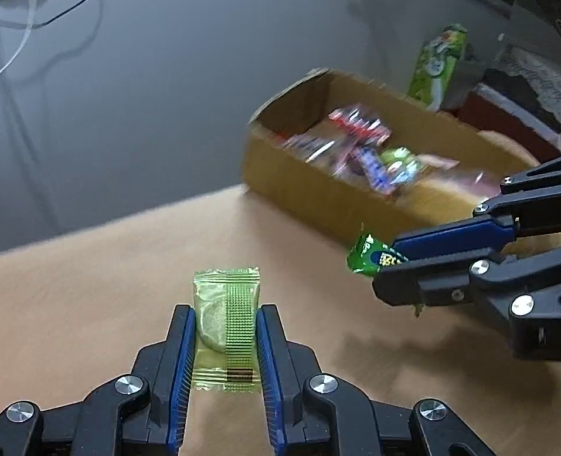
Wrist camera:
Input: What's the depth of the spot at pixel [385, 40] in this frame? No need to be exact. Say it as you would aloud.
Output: Seventy-six centimetres
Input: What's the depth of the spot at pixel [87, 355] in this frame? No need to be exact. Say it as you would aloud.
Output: Seventeen centimetres
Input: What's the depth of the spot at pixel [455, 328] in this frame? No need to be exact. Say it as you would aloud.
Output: Twenty-three centimetres
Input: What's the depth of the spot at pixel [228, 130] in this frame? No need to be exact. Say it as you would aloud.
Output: Seventy-two centimetres
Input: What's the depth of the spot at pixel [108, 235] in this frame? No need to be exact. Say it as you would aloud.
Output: Twenty-three centimetres
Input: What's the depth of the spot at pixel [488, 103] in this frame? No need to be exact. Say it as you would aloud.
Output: Seventy-five centimetres
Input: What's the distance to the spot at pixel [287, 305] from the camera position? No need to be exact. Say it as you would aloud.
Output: Twenty-two centimetres
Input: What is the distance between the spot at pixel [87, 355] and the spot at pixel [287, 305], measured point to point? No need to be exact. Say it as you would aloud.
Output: Thirteen centimetres
